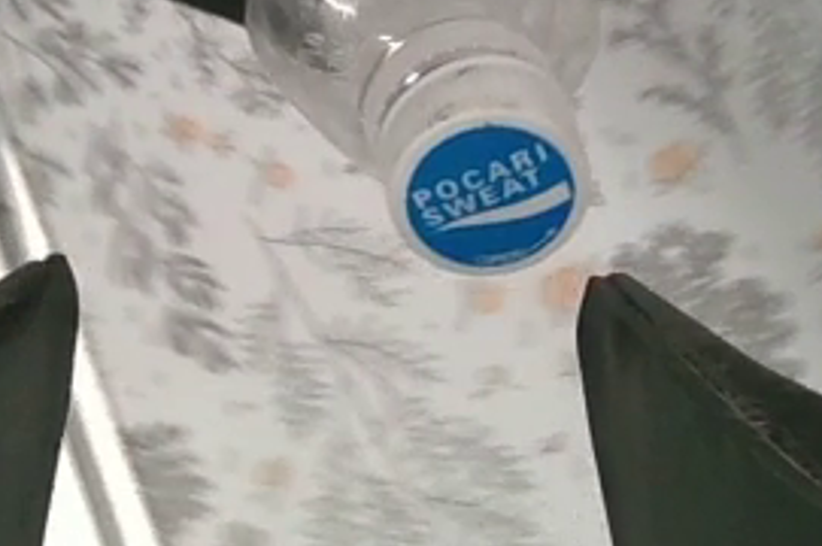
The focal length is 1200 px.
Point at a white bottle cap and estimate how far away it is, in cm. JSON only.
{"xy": [477, 144], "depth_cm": 16.6}
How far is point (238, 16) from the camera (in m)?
0.248
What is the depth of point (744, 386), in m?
0.103
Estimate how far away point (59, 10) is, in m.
0.478
